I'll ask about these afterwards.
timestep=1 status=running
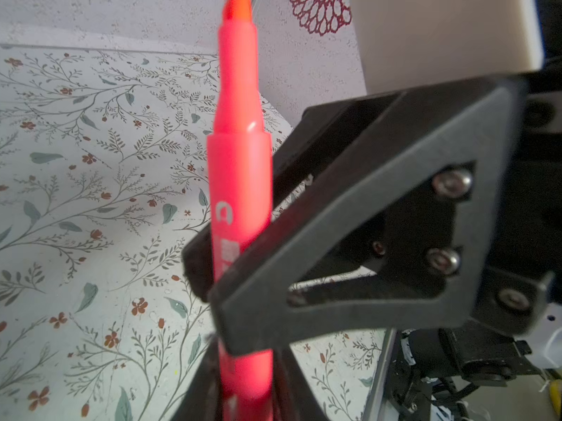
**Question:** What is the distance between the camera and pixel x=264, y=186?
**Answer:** About 5.5 cm

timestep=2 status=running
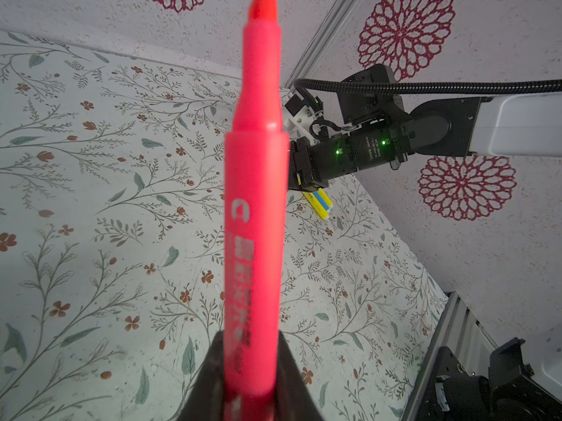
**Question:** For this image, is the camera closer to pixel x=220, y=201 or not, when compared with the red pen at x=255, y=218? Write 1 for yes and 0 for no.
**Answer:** 0

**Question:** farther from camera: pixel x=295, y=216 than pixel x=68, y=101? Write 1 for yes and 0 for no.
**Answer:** 1

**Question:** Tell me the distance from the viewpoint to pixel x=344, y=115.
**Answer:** About 34.2 cm

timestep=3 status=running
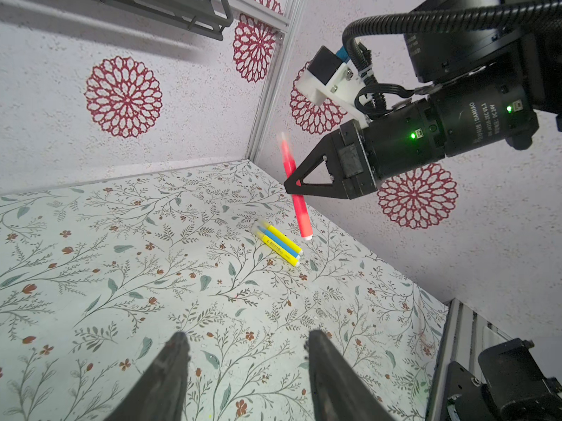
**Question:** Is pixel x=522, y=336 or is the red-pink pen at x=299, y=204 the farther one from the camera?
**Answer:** Pixel x=522, y=336

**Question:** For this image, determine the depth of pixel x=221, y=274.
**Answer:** About 43.6 cm

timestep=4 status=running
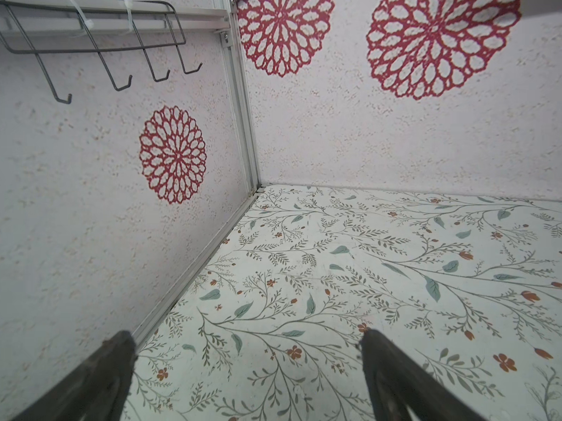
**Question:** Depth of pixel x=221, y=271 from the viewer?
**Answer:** About 40.4 cm

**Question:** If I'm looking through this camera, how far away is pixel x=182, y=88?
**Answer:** About 42.4 cm

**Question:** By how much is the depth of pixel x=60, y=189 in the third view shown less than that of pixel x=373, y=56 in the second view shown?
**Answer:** 23.9 cm

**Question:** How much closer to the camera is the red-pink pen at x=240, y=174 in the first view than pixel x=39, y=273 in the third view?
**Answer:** 25.7 cm

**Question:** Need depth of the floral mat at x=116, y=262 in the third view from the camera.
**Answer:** About 37.1 cm

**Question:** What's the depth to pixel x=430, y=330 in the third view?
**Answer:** About 53.1 cm

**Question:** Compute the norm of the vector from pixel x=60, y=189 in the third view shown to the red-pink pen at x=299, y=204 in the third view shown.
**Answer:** About 50.5 cm

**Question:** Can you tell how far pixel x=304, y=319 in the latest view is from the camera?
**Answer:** About 32.2 cm

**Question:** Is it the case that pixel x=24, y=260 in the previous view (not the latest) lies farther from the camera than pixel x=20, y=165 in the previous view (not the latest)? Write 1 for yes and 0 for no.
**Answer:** 0

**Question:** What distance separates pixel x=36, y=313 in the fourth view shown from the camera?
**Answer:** About 24.6 cm

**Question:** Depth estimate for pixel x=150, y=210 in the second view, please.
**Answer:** About 28.8 cm

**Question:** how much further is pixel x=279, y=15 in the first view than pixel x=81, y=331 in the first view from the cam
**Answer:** About 42.8 cm

